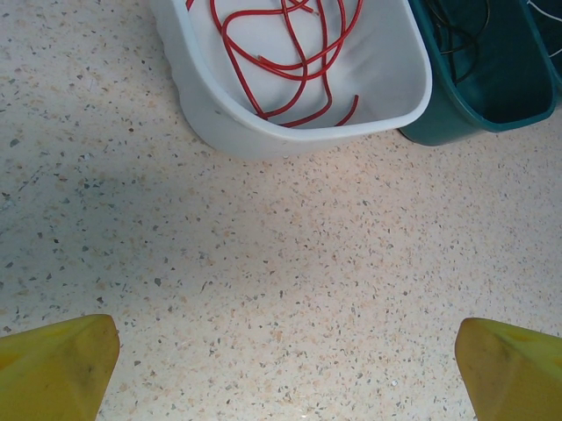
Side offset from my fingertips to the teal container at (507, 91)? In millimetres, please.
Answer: Looks like 214 mm right.
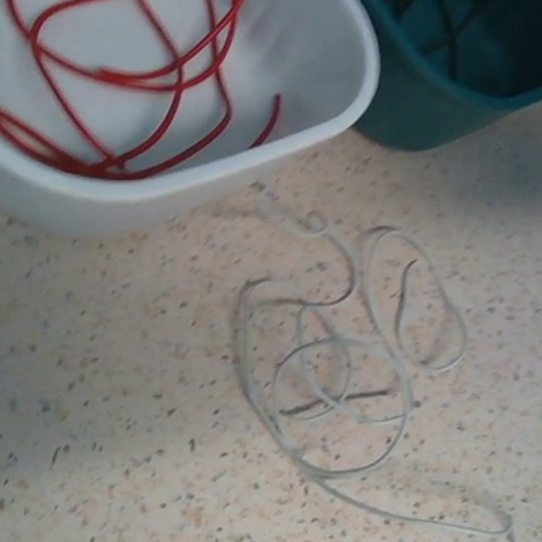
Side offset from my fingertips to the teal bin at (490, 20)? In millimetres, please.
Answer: Looks like 137 mm right.
